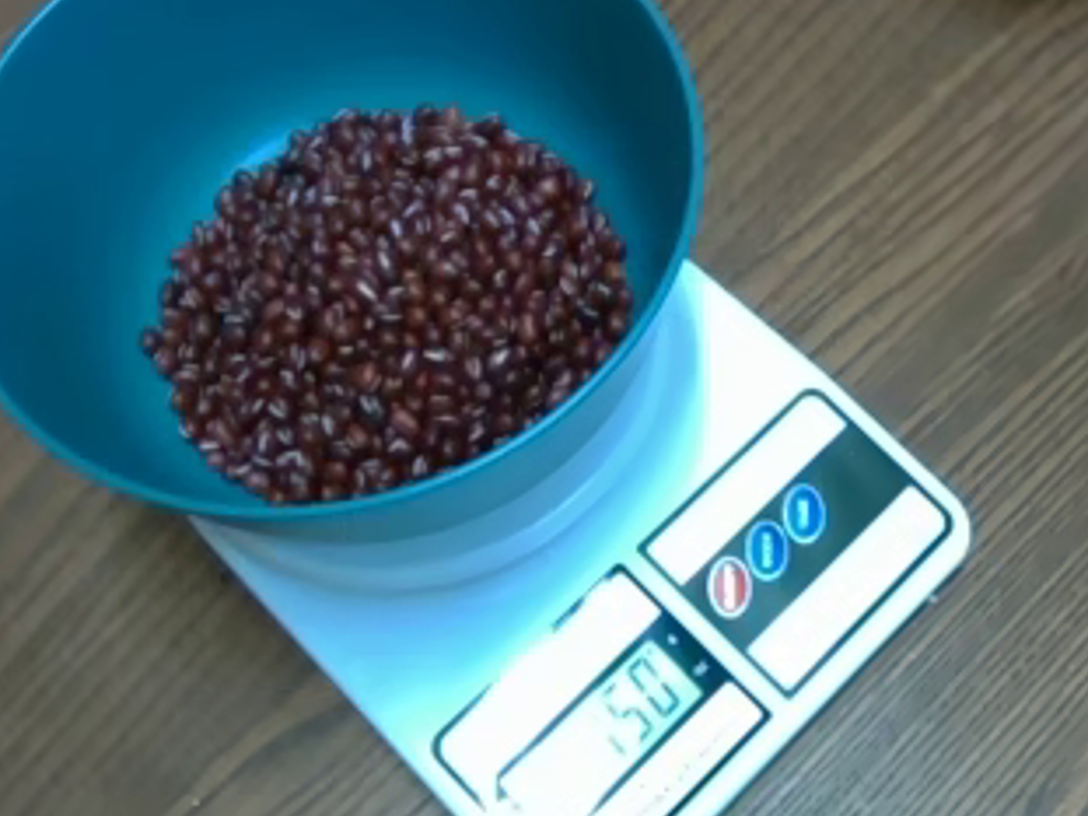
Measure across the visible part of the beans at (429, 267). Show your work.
Actual size: about 12.1 cm
Edges: (181, 426), (574, 176)
Apparent size = sqrt((574 - 181)^2 + (426 - 176)^2) = 466 px
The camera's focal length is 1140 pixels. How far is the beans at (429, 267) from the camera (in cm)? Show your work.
Depth = focal length * actual size / apparent size = 1140 * 12.1 / 466 = 29.6 cm
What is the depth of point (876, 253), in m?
0.355
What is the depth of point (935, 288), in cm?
35.0
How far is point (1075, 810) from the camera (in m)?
0.294
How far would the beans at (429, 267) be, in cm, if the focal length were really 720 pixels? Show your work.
Depth = focal length * actual size / apparent size = 720 * 12.1 / 466 = 18.7 cm
